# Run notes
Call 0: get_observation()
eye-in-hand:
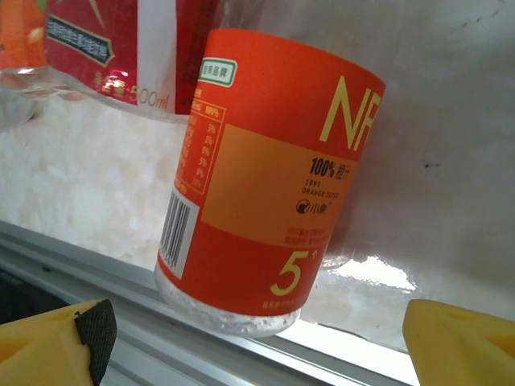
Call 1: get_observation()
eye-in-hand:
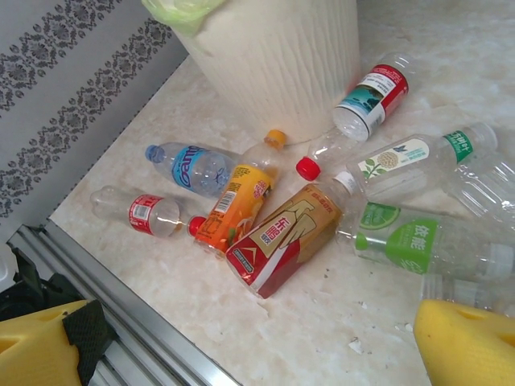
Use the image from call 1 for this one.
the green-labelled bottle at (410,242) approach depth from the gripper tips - 19.0 cm
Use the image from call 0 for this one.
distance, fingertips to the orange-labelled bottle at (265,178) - 4.2 cm
